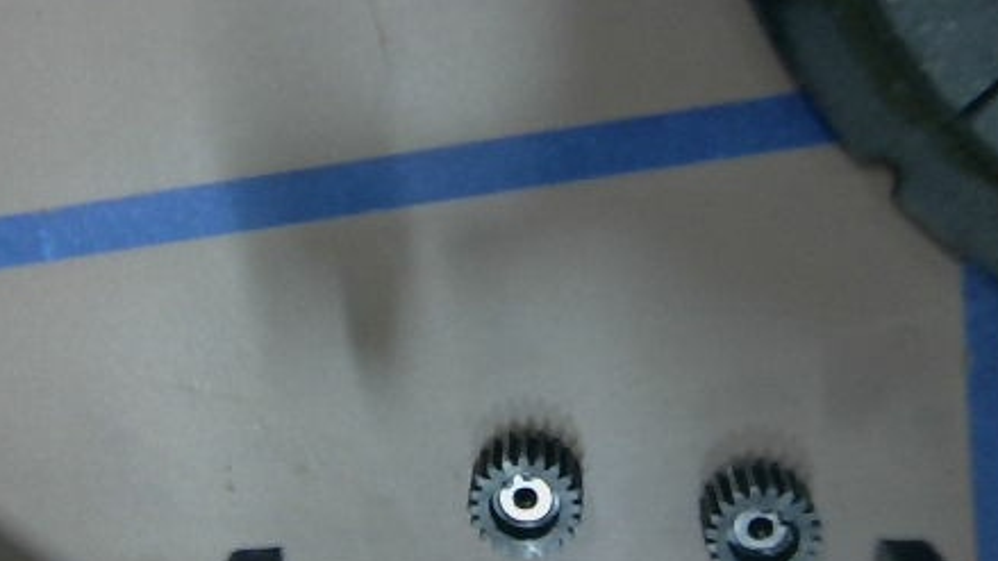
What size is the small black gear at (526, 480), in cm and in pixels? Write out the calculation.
True size ≈ 2.6 cm
Edge pixels: (526, 430), (526, 557)
Apparent size = 557 - 430 = 127 px
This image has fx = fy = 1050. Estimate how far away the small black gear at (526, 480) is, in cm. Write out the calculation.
Distance from the camera = focal length * true size / apparent size = 1050 * 2.6 / 127 = 21.5 cm
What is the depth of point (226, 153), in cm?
19.4
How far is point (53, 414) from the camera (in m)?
0.209
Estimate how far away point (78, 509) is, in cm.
21.4
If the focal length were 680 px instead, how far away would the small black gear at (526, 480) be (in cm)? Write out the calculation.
Distance from the camera = focal length * true size / apparent size = 680 * 2.6 / 127 = 13.9 cm
